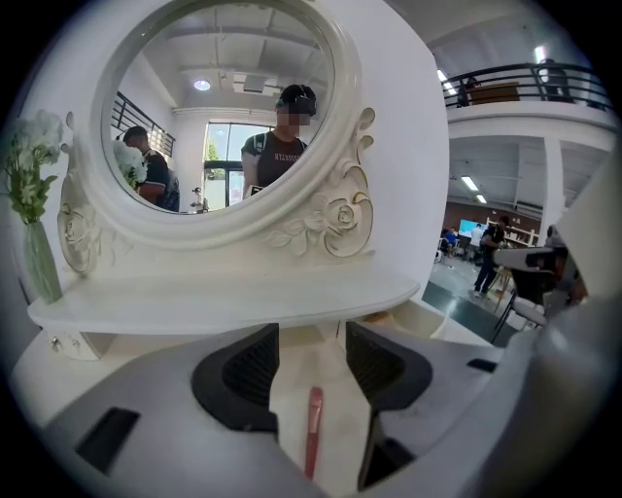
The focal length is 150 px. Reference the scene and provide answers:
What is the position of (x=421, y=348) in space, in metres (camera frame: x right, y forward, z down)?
(0.050, 0.051, 0.046)

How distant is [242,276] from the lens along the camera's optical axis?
8.72 inches

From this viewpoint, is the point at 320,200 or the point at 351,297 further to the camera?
the point at 320,200

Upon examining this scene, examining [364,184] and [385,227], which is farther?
[385,227]

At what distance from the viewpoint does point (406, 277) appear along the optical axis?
0.856 ft

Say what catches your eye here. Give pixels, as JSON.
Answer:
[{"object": "slim pink makeup stick", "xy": [313, 429]}]

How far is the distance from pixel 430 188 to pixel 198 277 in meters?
0.735

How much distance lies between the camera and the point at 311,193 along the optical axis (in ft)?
0.753

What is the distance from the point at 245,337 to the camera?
69 millimetres

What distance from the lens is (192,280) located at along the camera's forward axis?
18.9 centimetres

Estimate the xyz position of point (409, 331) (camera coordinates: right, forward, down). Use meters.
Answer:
(0.176, 0.220, 0.150)

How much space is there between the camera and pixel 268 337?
75 mm

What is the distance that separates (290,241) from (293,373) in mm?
196

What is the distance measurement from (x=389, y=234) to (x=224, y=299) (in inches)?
17.05

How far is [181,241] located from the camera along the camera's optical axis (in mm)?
167

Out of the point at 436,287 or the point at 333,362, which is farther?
the point at 436,287

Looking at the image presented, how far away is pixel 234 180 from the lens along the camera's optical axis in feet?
0.697

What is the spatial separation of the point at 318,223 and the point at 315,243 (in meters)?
0.037
